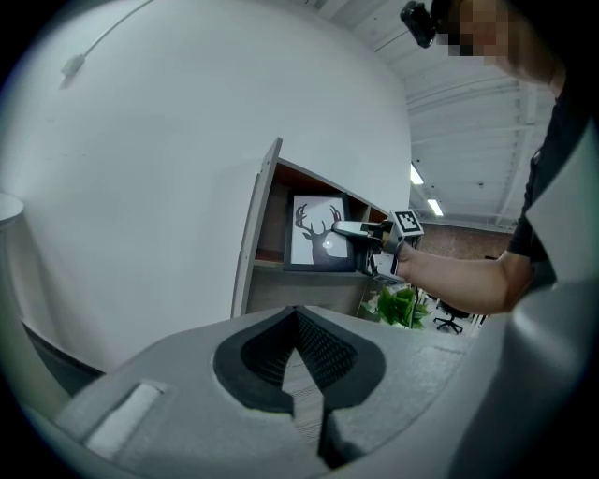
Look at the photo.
The estimated depth of the spot at (339, 163) from the camera is 51 centimeters.
The estimated depth of the spot at (373, 224) from the camera is 27 centimeters.
The estimated depth of the spot at (305, 215) from the camera is 32 centimeters.
The estimated depth of the spot at (357, 263) from the camera is 30 centimeters.
The estimated depth of the spot at (377, 270) from the camera is 25 centimeters.
